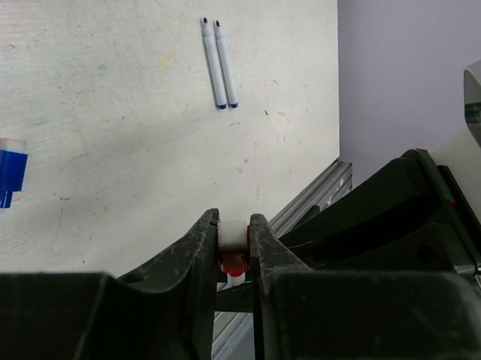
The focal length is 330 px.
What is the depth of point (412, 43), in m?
0.58
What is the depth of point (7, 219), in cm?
19.6
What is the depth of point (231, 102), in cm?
35.2
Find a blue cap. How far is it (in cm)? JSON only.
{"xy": [6, 173], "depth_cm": 18.2}
